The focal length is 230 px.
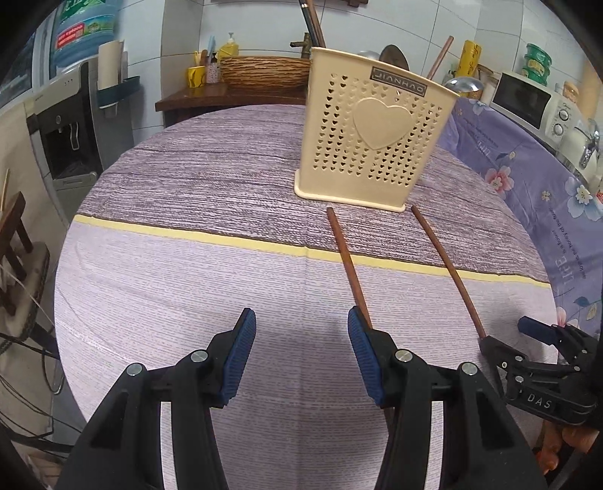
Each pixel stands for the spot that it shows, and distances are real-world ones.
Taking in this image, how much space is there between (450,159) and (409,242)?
1.314 feet

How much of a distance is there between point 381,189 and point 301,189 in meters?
0.087

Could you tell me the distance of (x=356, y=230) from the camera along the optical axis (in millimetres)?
221

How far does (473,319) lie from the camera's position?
166 mm

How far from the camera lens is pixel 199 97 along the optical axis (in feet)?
1.972

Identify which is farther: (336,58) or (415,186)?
(415,186)

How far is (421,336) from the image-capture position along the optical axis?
0.503ft

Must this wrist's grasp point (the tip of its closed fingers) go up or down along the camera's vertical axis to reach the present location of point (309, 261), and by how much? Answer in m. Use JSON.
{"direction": "up", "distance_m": 0.028}

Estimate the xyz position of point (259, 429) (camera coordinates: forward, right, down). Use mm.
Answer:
(101, -24, 99)

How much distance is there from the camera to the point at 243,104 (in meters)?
0.640

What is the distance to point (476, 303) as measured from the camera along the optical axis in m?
0.180

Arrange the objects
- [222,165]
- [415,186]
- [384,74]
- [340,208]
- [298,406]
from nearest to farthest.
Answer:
[298,406], [384,74], [340,208], [222,165], [415,186]

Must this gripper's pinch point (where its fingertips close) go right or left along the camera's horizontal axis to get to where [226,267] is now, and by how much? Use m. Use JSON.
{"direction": "left", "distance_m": 0.058}

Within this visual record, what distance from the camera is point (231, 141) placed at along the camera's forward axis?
0.327 m

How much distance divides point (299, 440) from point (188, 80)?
1.208 metres

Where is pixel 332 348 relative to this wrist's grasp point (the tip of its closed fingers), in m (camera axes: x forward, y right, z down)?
(0.011, 0.020, 0.028)

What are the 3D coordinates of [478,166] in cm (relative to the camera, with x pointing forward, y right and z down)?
(68.6, 71.5, -35.2)

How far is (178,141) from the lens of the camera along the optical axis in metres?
0.314

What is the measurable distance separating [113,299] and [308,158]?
0.705 feet

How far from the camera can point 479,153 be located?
2.237 ft

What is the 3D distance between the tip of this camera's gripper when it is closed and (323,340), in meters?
0.030

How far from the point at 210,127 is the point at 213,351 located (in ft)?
1.377

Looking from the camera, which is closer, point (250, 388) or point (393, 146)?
point (250, 388)

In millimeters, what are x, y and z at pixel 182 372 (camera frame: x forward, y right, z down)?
(66, -42, 42)

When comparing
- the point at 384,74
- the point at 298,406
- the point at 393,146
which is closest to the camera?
the point at 298,406

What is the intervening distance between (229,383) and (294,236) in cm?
14.8

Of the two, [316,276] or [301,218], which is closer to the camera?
[316,276]
